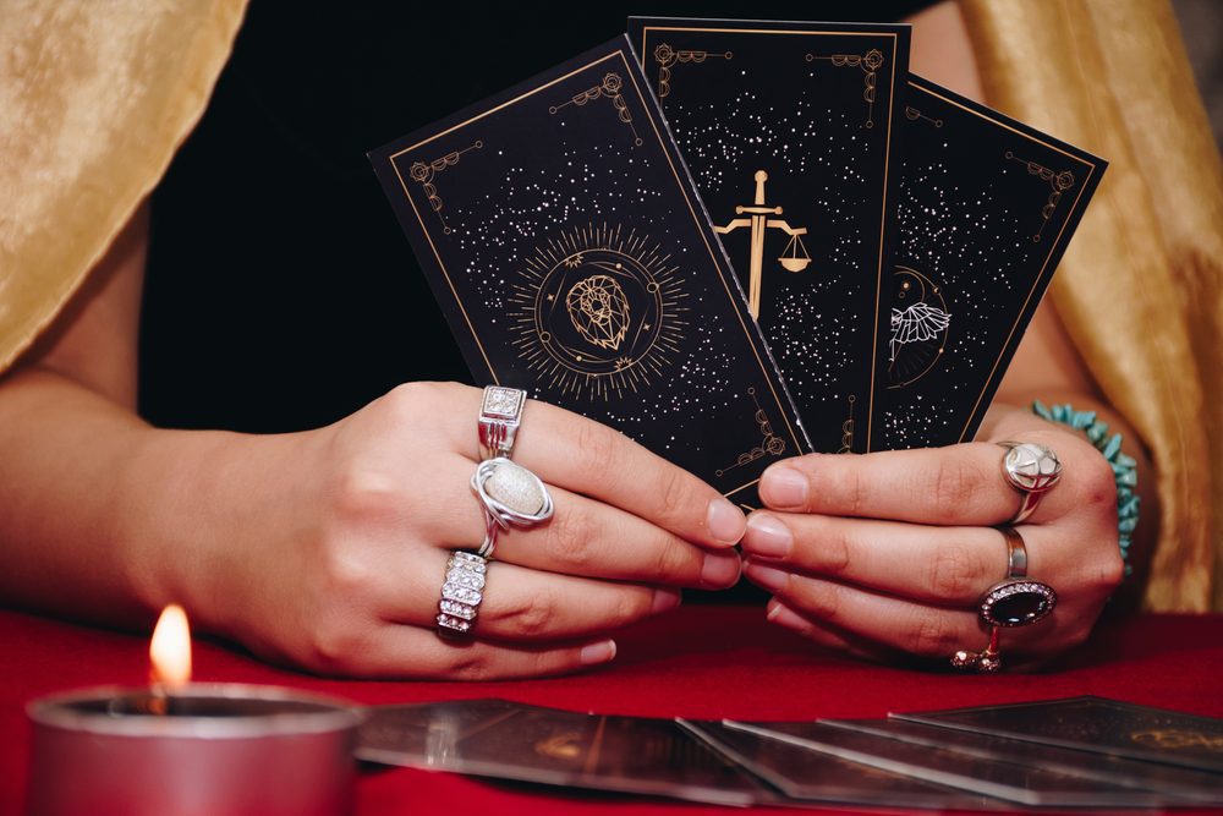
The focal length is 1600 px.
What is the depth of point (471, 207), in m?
0.381
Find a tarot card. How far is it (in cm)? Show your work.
Location: (591, 269)
Endpoints: (462, 111), (760, 471)
Span in pixels = √((760 - 462)² + (471 - 111)²) = 467 px
Physical span ≈ 11.1 cm
Distance = focal length × physical span / span in pixels = 1600 × 11.1 / 467 = 38.0 cm
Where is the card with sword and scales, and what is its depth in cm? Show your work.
Location: (794, 186)
Endpoints: (750, 21), (864, 450)
Span in pixels = √((864 - 750)² + (450 - 21)²) = 444 px
Physical span ≈ 10.8 cm
Distance = focal length × physical span / span in pixels = 1600 × 10.8 / 444 = 38.9 cm
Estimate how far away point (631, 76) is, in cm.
37.6
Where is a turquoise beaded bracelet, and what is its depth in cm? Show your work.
Location: (1114, 463)
Endpoints: (1068, 403), (1133, 570)
Span in pixels = √((1133 - 1068)² + (570 - 403)²) = 179 px
Physical span ≈ 5.6 cm
Distance = focal length × physical span / span in pixels = 1600 × 5.6 / 179 = 50.1 cm
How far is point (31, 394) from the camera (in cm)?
45.7
